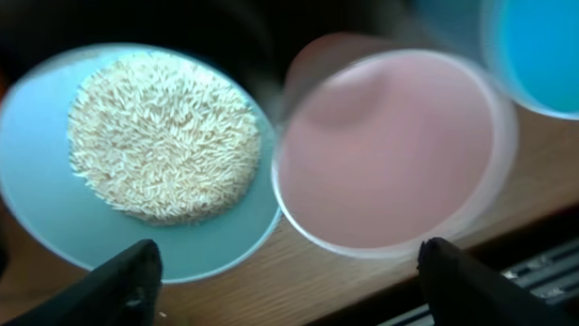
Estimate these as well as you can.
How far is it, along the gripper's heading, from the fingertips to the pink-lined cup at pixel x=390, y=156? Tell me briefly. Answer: Something like 0.062 m.
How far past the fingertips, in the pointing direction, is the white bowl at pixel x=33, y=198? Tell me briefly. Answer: Something like 0.063 m.
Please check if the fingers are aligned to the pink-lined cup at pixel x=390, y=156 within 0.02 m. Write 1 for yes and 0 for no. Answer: 0
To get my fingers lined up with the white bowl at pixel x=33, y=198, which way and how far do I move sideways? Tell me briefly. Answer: Probably 0.123 m to the left.
